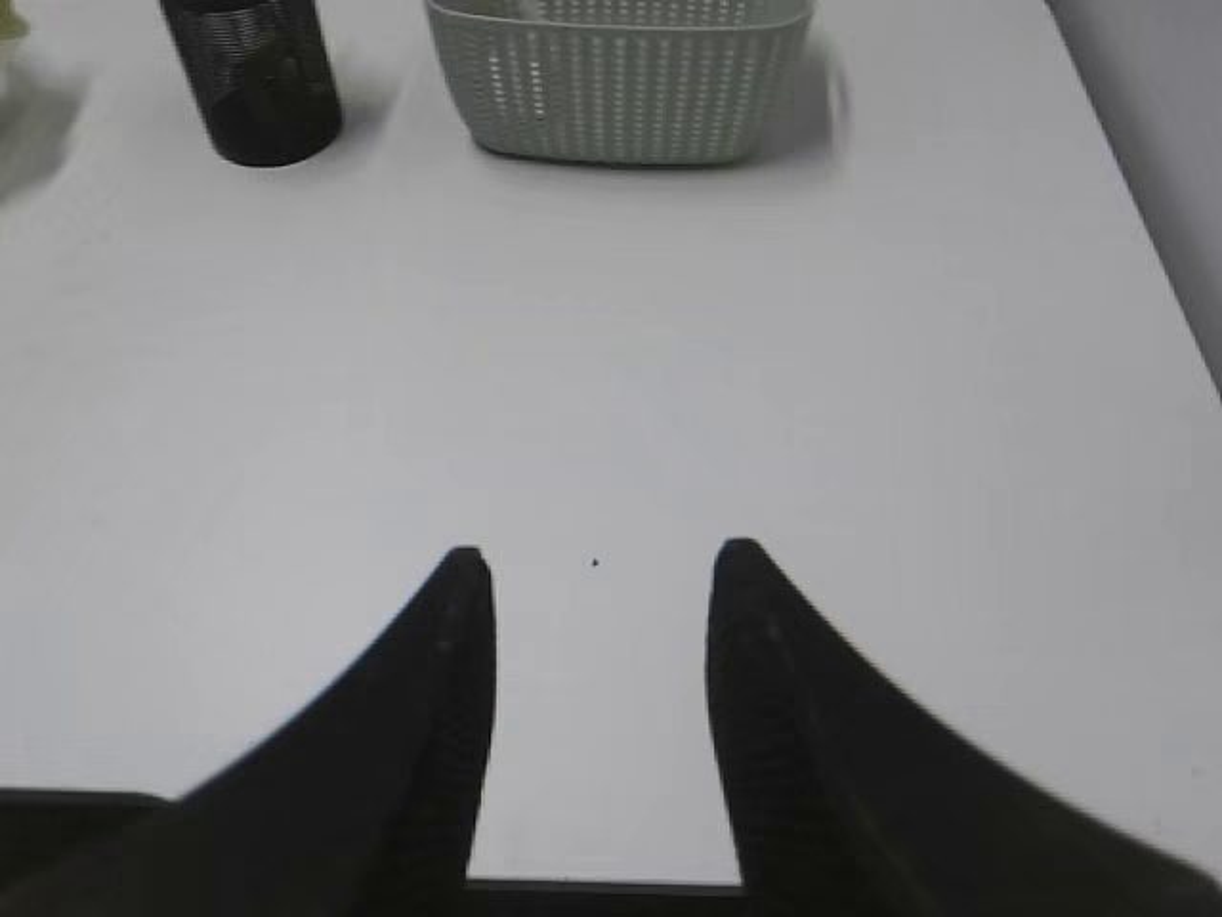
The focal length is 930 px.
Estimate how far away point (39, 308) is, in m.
0.455
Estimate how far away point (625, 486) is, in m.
0.387
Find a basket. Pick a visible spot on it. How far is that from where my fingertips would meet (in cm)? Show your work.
Where the fingertips would meet: at (606, 620), depth ≈ 12.1 cm
Basket: at (587, 81), depth ≈ 46.9 cm
Ahead = object depth - fingertip depth = 46.9 - 12.1 = 34.8 cm
Right of the fingertips ≈ -1.3 cm
Down from the fingertips ≈ -19.6 cm
Straight-line distance = √(ahead² + right² + down²) = √(34.8² + (-1.3)² + (-19.6)²) = 40.0 cm
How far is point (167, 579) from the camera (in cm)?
36.6
